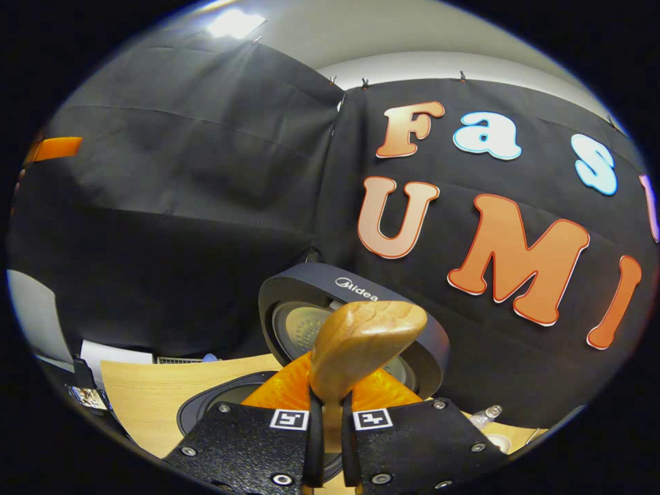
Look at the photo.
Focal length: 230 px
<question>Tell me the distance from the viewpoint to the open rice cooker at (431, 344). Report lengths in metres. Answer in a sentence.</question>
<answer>Relative to the camera, the open rice cooker at (431, 344) sits at a depth of 0.116 m.</answer>
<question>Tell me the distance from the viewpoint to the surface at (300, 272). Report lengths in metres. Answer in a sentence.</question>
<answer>Relative to the camera, the surface at (300, 272) sits at a depth of 0.164 m.</answer>
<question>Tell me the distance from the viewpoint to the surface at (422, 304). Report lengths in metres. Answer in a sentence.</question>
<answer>Relative to the camera, the surface at (422, 304) sits at a depth of 0.598 m.</answer>
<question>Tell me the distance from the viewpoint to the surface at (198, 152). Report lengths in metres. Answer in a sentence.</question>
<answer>Relative to the camera, the surface at (198, 152) sits at a depth of 0.616 m.</answer>
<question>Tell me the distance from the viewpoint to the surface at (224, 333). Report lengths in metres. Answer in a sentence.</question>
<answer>Relative to the camera, the surface at (224, 333) sits at a depth of 1.048 m.</answer>
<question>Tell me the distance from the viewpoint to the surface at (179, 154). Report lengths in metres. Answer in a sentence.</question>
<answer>Relative to the camera, the surface at (179, 154) sits at a depth of 0.562 m.</answer>
